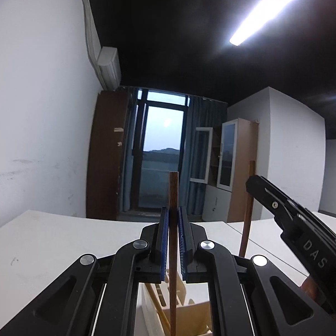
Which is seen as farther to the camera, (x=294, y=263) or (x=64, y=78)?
(x=64, y=78)

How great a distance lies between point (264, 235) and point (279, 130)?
5.738ft

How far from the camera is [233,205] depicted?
207.4cm

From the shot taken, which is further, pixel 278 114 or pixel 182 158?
pixel 182 158

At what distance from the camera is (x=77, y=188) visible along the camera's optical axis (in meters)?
1.639

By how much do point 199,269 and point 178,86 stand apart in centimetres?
299.9

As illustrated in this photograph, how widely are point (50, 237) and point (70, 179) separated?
3.510ft

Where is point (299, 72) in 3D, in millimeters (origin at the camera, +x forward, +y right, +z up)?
(1462, 1717, 1282)

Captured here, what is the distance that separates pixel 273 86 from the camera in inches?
78.73

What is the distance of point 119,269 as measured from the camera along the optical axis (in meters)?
0.065

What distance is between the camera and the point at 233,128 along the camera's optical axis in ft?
7.022

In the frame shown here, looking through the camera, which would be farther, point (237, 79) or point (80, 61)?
point (237, 79)

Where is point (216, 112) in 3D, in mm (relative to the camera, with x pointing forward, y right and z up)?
(2972, 907, 1037)

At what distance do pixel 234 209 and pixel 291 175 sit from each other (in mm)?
963

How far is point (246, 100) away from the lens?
2375mm

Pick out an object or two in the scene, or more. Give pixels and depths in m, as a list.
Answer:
- brown chopstick (173, 237): 0.119 m

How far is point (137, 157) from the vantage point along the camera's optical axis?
2970 mm

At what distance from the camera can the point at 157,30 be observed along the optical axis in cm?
139.8
